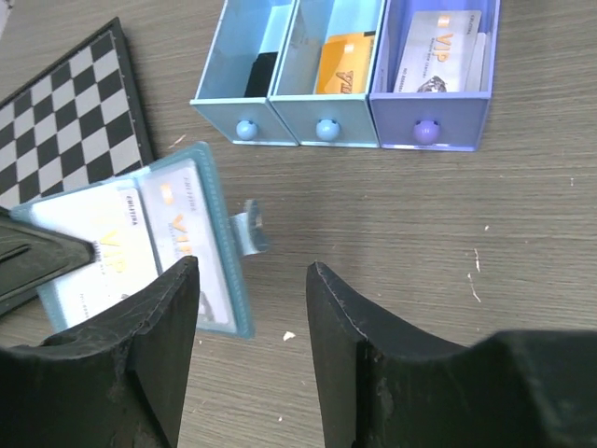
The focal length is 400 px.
Measured at the fingertips, my distance to the pale credit card at <96, 214> is 5.3 in.
